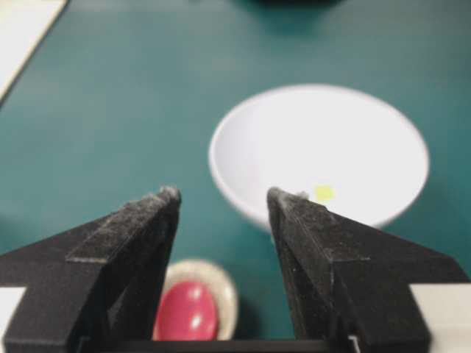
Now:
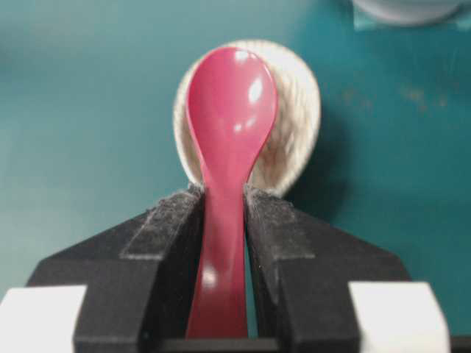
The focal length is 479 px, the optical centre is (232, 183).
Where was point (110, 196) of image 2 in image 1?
out of view
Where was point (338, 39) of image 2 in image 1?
[260, 249]
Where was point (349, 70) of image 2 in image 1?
[265, 275]
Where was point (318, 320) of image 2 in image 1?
on the gripper
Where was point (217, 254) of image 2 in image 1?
out of view
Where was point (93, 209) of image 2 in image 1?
out of view
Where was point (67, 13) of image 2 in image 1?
[66, 212]
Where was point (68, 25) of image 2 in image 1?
[66, 222]
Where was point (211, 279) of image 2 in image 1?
out of view
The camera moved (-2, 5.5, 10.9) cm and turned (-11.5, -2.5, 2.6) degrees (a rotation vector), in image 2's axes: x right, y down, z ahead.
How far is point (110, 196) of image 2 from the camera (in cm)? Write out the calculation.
Same point in image 1: out of view, so can't triangulate
Depth by eye ~ 22.5 cm
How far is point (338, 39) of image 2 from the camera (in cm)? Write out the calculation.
Same point in image 1: (260, 249)
Lens distortion: small
Without the rotation = (260, 249) rotated by (11.5, 2.5, -2.6) degrees = (282, 151)
Shift in y = 151 - 39 = 112 px
Pixels from centre = 151 - 183 = -32 px
Depth = (focal length * move down - pixels from centre * move ahead) / shift = (479 * 5.5 - (-32) * 10.9) / 112 = (2634.5 - (-348.8)) / 112 = 2983.3 / 112 = 26.6 cm
